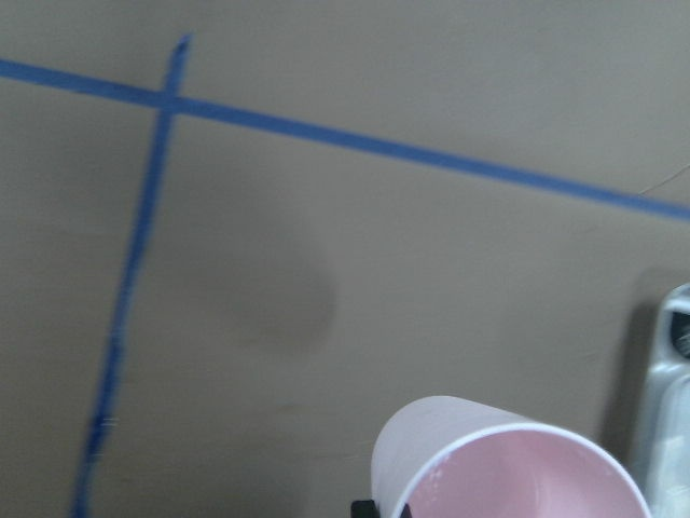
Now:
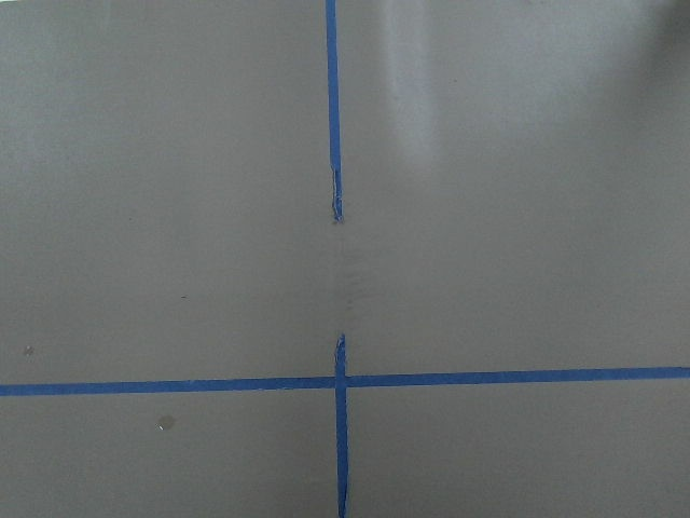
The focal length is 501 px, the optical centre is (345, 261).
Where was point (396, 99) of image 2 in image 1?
out of view
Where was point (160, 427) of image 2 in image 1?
out of view
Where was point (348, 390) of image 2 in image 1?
[173, 116]
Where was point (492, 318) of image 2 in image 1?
[401, 69]
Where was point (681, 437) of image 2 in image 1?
[591, 274]
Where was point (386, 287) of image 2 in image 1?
out of view
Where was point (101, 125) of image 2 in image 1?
out of view
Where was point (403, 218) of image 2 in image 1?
out of view
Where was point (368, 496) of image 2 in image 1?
[171, 269]
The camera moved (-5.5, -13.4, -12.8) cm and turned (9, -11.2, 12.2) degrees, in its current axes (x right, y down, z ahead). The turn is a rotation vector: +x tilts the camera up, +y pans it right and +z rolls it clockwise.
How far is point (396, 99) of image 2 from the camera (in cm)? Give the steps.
In image 1: out of view, so can't triangulate
Depth ~ 49.0 cm
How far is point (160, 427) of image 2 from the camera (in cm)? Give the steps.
In image 1: out of view, so can't triangulate
Depth ~ 44.5 cm
